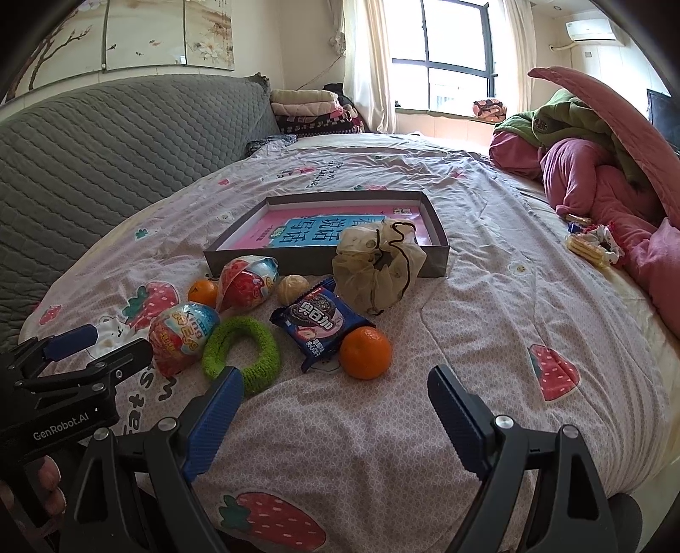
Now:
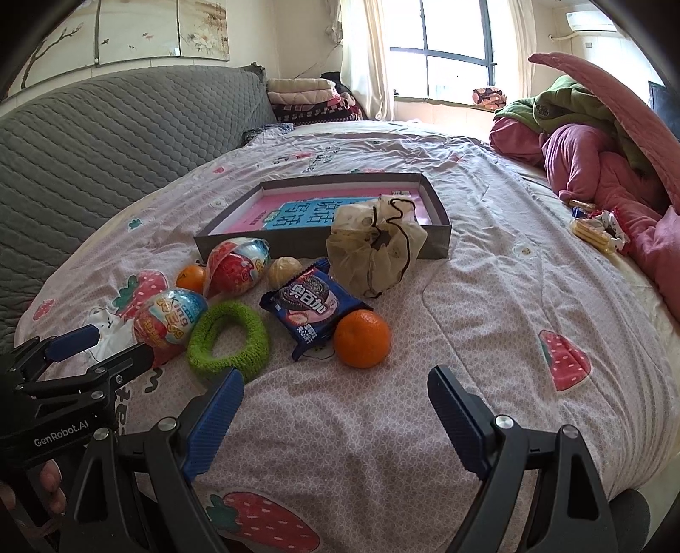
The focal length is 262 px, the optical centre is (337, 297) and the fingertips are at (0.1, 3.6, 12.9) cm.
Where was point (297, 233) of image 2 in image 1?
[304, 252]
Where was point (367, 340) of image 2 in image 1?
[370, 354]
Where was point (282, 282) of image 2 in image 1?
[291, 299]
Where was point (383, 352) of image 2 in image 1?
[385, 364]
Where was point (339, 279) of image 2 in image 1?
[344, 297]
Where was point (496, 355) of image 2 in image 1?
[488, 368]
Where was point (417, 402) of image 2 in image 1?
[415, 410]
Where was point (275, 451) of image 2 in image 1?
[286, 454]
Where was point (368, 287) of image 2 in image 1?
[371, 305]
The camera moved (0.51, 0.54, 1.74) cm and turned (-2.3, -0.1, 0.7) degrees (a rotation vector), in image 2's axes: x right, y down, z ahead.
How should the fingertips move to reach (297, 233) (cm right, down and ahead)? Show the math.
In image 1: (304, 252)
Lens distortion: small
Corrected for the turn = (304, 252) rotated by (2.3, 0.1, -0.7) degrees = (304, 242)
Shift in y = 242 - 233 = 9 px, too small to triangulate
Depth by eye ≈ 26.3 cm
Right of the camera ≈ -4.1 cm
Down from the camera ≈ -6.7 cm
Offset = (right, down, depth) - fingertips = (-4.1, -6.7, 26.3) - (0.1, 3.6, 12.9) = (-4.2, -10.3, 13.4) cm
Would the fingertips close on that exact spot? no
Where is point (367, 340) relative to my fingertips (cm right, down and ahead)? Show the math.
In image 1: (370, 354)
Lens distortion: small
Corrected for the turn = (370, 354) rotated by (2.3, 0.1, -0.7) degrees = (371, 343)
Shift in x = 371 - 367 = 4 px, too small to triangulate
Depth by eye ≈ 16.5 cm
Right of the camera = (x - centre x) × depth / focal length = (367 - 337) × 16.5 / 262 = 1.9 cm
Down from the camera = (y - centre y) × depth / focal length = (340 - 297) × 16.5 / 262 = 2.7 cm
Offset = (right, down, depth) - fingertips = (1.9, 2.7, 16.5) - (0.1, 3.6, 12.9) = (1.8, -0.9, 3.6) cm
Would the fingertips close on that exact spot? no
